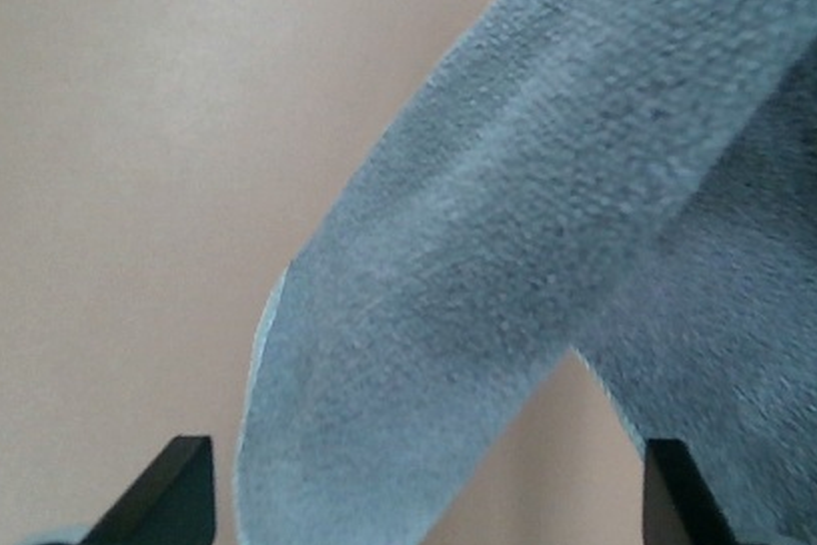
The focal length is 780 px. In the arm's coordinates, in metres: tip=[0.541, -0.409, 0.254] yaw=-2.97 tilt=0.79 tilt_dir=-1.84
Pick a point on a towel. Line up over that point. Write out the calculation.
Towel: pixel (769, 151)
Spot straight below the gripper: (364, 508)
Error right in the image ≈ 0.079 m
Error up in the image ≈ 0.075 m
Image right, in the arm's axes = (cos(yaw), sin(yaw)) = (cos(-2.97), sin(-2.97)) = (-0.985, -0.171)
Image up, in the arm's axes = (-sin(yaw), cos(yaw)) = (0.171, -0.985)
Move = error right × image right + error up × image up = 0.079 × (-0.985, -0.171) + 0.075 × (0.171, -0.985) = (-0.065, -0.087) m
Target = tip + move = (0.541, -0.409) + (-0.065, -0.087) = (0.476, -0.496) m
Distance to move = √((-0.065)² + (-0.087)²) = 0.109 m
Lined up already (within 0.02 m)? 0.109 ≥ 0.02, so no
